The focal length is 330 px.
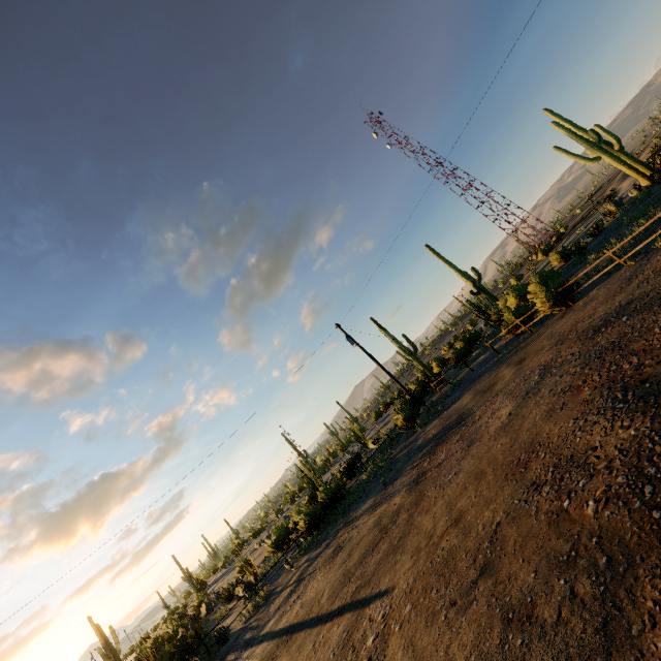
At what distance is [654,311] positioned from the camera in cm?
681

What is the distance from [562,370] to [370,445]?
71.9ft

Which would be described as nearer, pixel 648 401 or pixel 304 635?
pixel 648 401

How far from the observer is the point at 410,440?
18.4 m

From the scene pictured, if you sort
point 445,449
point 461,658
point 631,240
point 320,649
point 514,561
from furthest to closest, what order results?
1. point 631,240
2. point 445,449
3. point 320,649
4. point 514,561
5. point 461,658

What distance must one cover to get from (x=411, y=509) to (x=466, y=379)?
12.4 meters

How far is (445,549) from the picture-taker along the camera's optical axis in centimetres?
591

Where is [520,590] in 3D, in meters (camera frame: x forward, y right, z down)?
(3.84, 2.20, 3.02)

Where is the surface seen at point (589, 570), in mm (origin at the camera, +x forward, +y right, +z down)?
(3350, 2622, 2434)

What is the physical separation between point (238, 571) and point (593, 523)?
32.8 m

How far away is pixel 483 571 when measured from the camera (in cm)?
465

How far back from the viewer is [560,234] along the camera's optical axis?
70688 mm

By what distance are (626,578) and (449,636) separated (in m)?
2.31

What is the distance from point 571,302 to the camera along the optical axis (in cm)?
1370

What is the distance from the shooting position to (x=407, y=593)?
19.0 ft

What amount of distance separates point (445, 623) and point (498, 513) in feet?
6.05

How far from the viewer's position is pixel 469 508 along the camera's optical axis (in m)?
6.48

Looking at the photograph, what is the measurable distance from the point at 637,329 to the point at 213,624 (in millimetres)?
28508

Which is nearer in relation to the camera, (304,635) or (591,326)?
(304,635)

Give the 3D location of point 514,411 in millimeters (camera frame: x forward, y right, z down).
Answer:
(8555, 4772, 2099)

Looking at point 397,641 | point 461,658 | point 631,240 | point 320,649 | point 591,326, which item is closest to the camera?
point 461,658

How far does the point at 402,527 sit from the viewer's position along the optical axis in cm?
882

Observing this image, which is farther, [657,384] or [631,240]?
[631,240]
